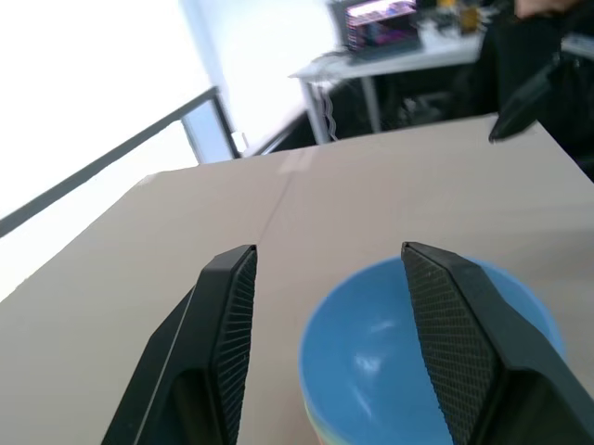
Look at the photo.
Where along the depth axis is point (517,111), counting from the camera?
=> ~25.2 cm
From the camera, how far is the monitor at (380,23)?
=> ~122.7 cm
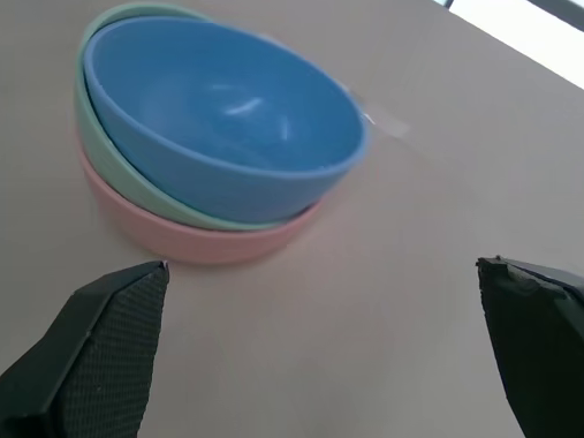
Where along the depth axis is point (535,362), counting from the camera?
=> ~7.8 cm
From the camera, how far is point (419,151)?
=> ~41.5 cm
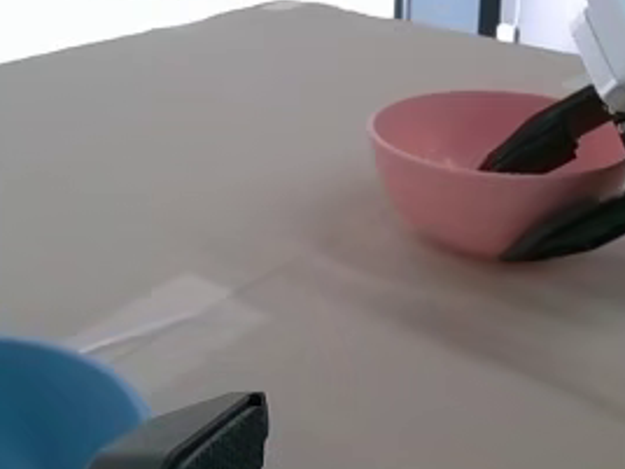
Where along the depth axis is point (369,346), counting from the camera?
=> ~38.0 cm
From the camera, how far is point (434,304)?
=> ~40.7 cm
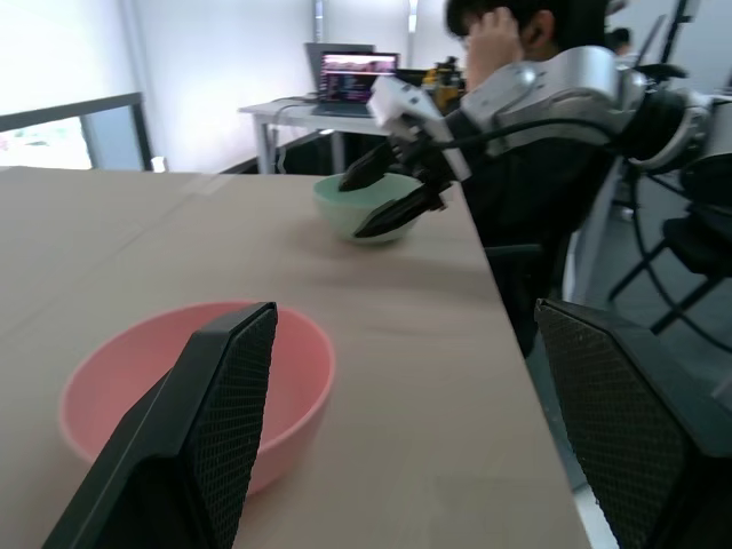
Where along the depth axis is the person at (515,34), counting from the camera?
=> ~63.7 cm
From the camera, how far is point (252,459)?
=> ~8.5 cm
